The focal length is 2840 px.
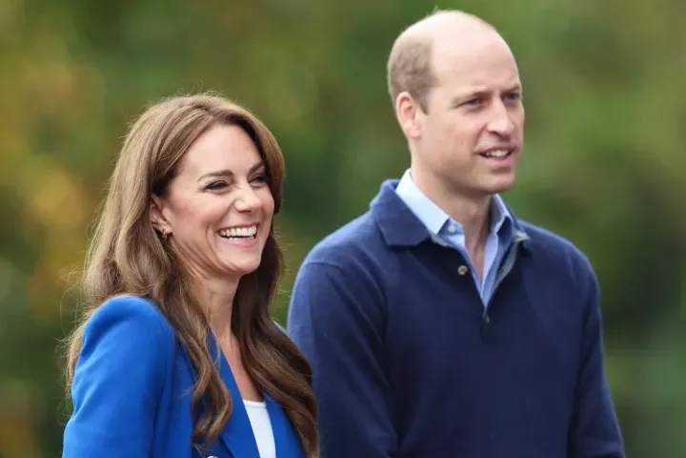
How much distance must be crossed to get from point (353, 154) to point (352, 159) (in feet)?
0.24

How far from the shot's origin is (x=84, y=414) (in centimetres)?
532

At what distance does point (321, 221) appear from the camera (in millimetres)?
16766

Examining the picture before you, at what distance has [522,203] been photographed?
15.4 m

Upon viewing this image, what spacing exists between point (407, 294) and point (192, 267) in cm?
138

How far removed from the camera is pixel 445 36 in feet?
25.1

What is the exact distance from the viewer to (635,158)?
1680 cm

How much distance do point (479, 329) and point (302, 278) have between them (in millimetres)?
474

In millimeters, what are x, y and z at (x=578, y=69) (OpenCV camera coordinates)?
(1442, -976, 17391)

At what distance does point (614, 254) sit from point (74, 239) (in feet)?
10.8

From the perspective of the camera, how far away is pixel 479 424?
7090 mm

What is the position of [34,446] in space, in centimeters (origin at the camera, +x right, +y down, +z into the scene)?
(-170, 120, 1568)

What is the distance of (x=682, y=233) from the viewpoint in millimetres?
17422

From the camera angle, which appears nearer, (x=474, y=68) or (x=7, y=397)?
(x=474, y=68)

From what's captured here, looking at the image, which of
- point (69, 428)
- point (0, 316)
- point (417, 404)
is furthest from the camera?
point (0, 316)

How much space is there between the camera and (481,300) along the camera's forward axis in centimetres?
733

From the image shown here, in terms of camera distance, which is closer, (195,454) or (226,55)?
(195,454)

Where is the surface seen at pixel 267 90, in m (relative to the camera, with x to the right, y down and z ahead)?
(-0.44, -0.81, 16.67)

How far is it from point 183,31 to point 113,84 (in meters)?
0.73

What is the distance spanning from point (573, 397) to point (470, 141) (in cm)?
73

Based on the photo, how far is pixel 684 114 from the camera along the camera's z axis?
55.6 feet

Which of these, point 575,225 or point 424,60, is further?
point 575,225

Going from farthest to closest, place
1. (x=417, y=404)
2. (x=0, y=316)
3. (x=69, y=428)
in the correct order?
(x=0, y=316), (x=417, y=404), (x=69, y=428)
